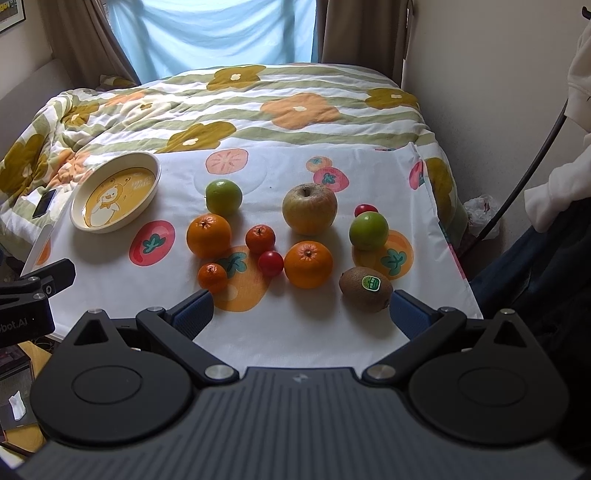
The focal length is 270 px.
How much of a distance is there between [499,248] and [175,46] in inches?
76.56

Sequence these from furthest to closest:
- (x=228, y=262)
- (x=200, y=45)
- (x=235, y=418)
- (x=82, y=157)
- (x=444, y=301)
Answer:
(x=200, y=45) → (x=82, y=157) → (x=228, y=262) → (x=444, y=301) → (x=235, y=418)

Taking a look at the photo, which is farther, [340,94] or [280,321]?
[340,94]

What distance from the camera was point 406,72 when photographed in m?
1.283

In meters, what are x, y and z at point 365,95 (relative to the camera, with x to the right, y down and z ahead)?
(0.280, -0.552, 1.039)

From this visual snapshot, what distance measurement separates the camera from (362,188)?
440 millimetres

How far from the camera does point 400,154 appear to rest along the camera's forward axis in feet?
1.605

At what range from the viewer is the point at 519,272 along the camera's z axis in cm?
29.7

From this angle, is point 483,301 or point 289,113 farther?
point 289,113

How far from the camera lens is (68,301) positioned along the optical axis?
0.301 meters

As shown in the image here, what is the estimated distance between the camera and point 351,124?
898mm

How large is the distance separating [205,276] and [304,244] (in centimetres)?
12.6

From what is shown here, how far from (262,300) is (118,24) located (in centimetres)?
191.5

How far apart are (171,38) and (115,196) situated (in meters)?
1.455

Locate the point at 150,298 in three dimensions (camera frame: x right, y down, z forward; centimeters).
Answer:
(-19.6, 9.4, 31.8)

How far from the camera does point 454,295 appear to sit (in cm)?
26.8

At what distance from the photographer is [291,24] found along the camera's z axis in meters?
1.307

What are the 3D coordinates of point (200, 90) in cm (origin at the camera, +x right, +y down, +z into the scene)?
(-46.1, -63.9, 111.6)

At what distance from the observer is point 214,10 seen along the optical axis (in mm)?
1179

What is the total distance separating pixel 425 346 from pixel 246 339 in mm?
261

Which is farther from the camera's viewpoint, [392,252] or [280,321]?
[392,252]

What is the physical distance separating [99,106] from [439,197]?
1544 millimetres

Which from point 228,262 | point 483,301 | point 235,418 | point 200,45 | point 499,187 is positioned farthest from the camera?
point 200,45
